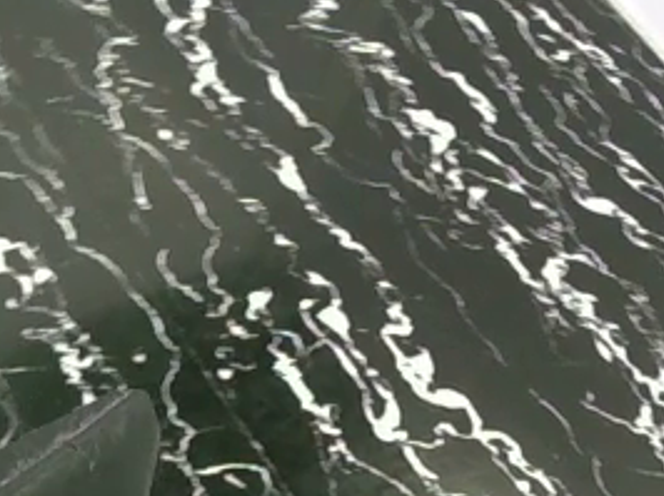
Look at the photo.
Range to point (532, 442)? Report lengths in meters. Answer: I'd say 0.603 meters.
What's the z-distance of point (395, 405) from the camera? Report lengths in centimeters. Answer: Around 59.1 centimeters.
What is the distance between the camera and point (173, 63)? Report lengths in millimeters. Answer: That's 687 millimeters.
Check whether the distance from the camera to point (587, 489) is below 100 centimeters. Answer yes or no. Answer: Yes
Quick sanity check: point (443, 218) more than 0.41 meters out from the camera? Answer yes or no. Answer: Yes
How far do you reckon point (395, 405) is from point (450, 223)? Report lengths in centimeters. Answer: About 15.0 centimeters apart.
